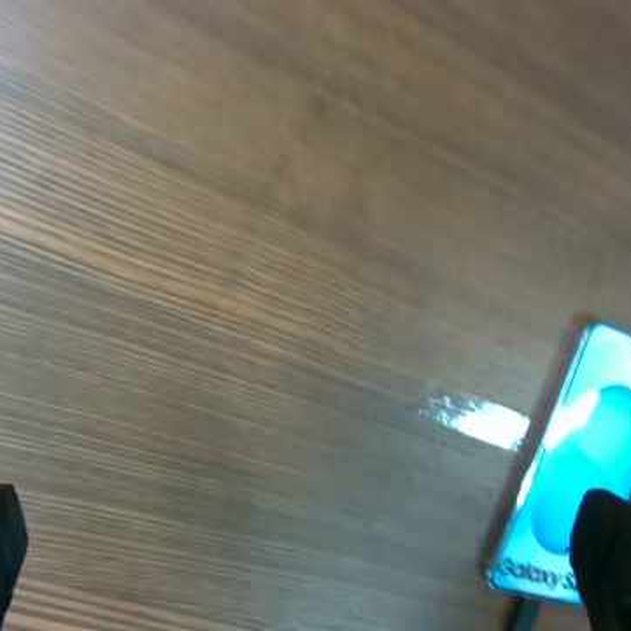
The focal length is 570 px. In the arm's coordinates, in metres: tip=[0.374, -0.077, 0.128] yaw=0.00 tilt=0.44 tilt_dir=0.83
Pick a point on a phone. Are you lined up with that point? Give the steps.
Phone: pixel (619, 386)
Going straight down, the gripper lands at: (197, 355)
Gap right in the image ≈ 0.211 m
Gap up in the image ≈ -0.027 m
Image right, in the arm's axes = (cos(yaw), sin(yaw)) = (cos(0.00), sin(0.00)) = (1.000, 0.000)
Image up, in the arm's axes = (-sin(yaw), cos(yaw)) = (0.000, 1.000)
Move = gap right · image right + gap up · image up = 0.211 · (1.000, 0.000) + (-0.027) · (0.000, 1.000) = (0.211, -0.027) m
Goal = tip + move = (0.374, -0.077) + (0.211, -0.027) = (0.585, -0.104) m
Length of the move = √(0.211² + (-0.027)²) = 0.213 m
Lined up (within 0.02 m)? 0.213 ≥ 0.02, so no
